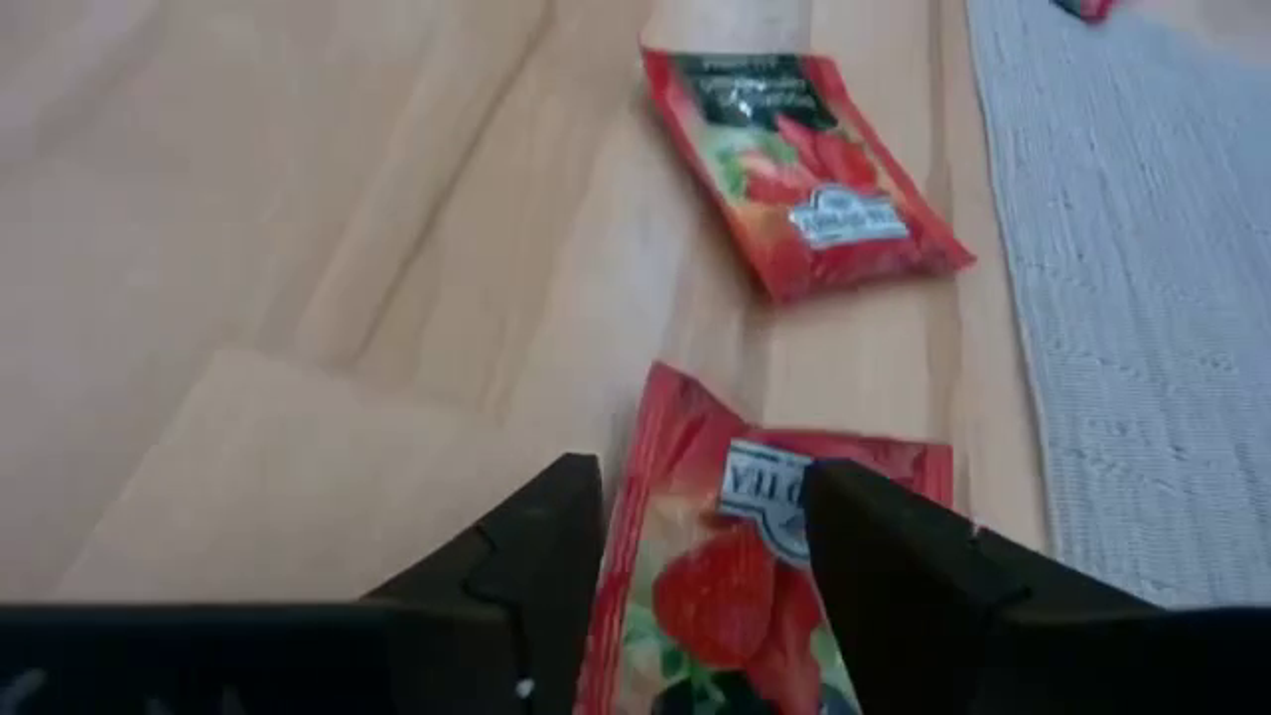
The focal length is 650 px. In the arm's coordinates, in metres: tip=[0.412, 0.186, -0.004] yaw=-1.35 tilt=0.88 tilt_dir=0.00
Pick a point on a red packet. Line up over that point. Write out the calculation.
Red packet: at (745, 576)
Going straight down, the gripper lands at: (697, 472)
Offset right in the picture ≈ 0.007 m
Offset up in the picture ≈ -0.017 m
Picture right, in the arm's axes = (cos(yaw), sin(yaw)) = (cos(-1.35), sin(-1.35)) = (0.219, -0.976)
Picture up, in the arm's axes = (-sin(yaw), cos(yaw)) = (0.976, 0.219)
Move = offset right · picture right + offset up · picture up = 0.007 · (0.219, -0.976) + (-0.017) · (0.976, 0.219) = (-0.015, -0.011) m
New position = tip + move = (0.412, 0.186) + (-0.015, -0.011) = (0.397, 0.175) m
Distance to move = √((-0.015)² + (-0.011)²) = 0.019 m
Already lined up (within 0.02 m)? 0.019 < 0.02, so yes
